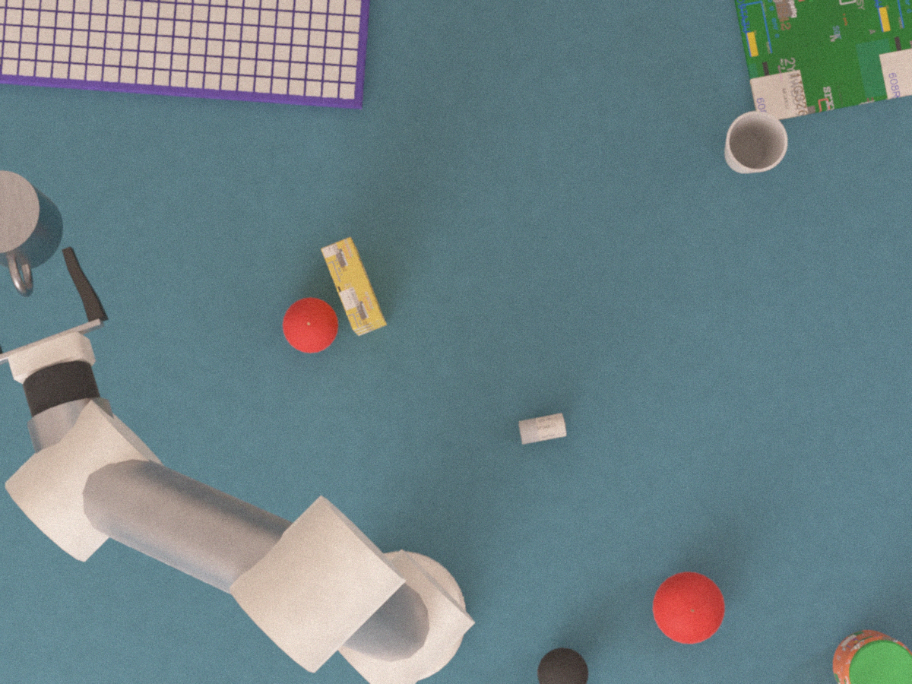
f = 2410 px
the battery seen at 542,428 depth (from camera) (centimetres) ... 268
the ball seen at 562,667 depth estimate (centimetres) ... 264
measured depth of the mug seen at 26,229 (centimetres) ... 239
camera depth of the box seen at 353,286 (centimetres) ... 255
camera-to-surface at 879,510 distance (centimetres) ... 270
